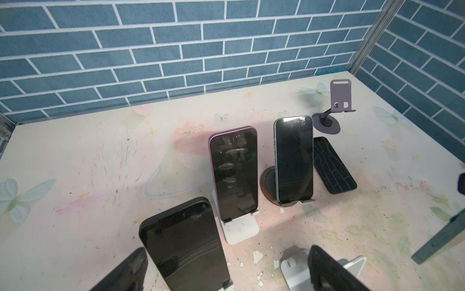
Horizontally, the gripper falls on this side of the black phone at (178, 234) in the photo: right
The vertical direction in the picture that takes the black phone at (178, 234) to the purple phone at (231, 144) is up.
